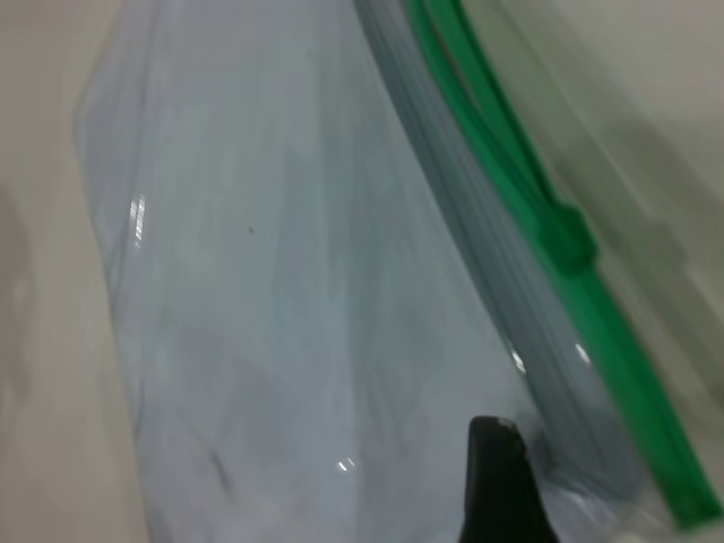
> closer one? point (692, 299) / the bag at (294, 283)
I'd say point (692, 299).
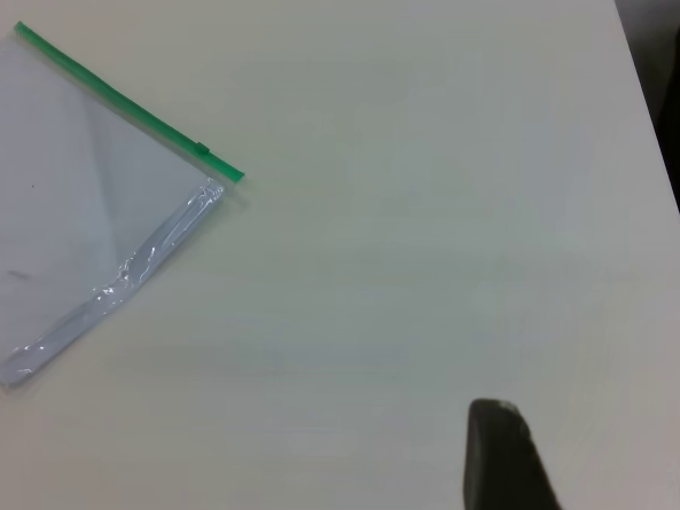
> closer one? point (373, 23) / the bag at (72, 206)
I'd say the bag at (72, 206).
